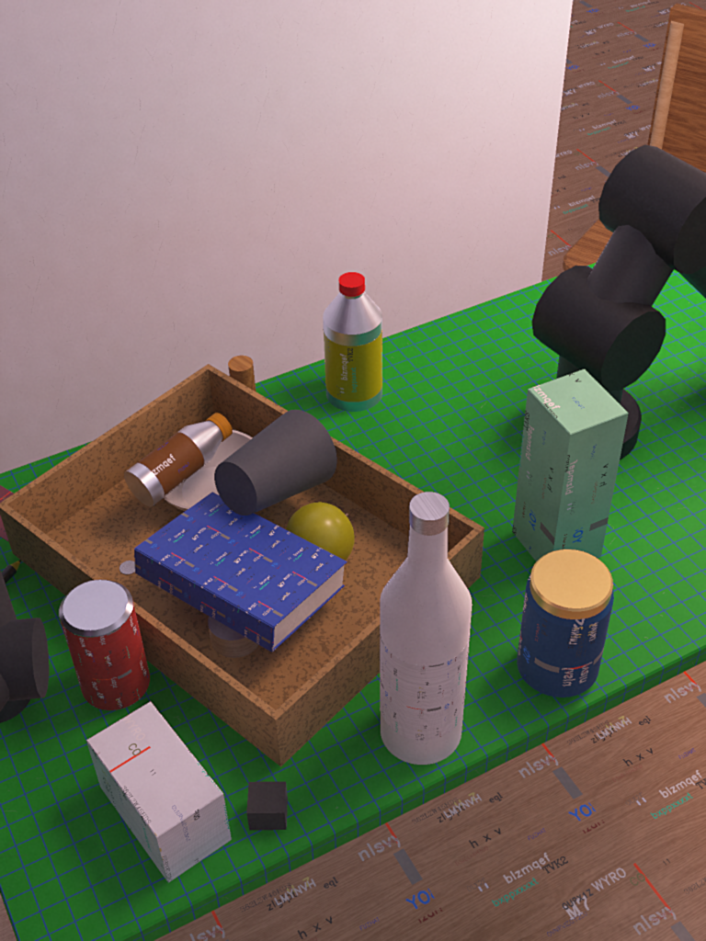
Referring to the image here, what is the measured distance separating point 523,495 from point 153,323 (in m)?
0.697

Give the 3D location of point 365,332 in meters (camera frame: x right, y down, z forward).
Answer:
(0.014, -0.157, 1.370)

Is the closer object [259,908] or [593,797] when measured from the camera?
[259,908]

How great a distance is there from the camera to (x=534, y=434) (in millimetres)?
1181

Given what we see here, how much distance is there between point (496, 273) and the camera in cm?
199.7

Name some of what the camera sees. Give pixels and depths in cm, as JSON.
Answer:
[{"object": "jar", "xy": [564, 623], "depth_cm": 107.1}, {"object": "bottle", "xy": [353, 346], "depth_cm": 138.1}]

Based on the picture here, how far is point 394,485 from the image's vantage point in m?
1.263

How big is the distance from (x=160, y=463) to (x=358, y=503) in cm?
22.1

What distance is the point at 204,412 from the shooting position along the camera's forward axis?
1427 mm

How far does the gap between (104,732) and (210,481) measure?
1.271 ft

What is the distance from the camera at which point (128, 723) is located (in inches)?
41.26

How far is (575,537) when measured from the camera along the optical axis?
123.1 centimetres

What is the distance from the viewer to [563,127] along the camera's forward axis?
12.470ft

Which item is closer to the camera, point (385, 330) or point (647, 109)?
point (385, 330)

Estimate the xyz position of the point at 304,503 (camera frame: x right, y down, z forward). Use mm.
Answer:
(-54, 36, 1338)

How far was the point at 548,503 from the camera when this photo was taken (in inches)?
47.37

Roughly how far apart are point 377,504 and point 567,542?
210mm

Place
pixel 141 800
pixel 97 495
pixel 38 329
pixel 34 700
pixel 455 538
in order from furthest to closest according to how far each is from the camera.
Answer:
pixel 38 329
pixel 97 495
pixel 455 538
pixel 34 700
pixel 141 800
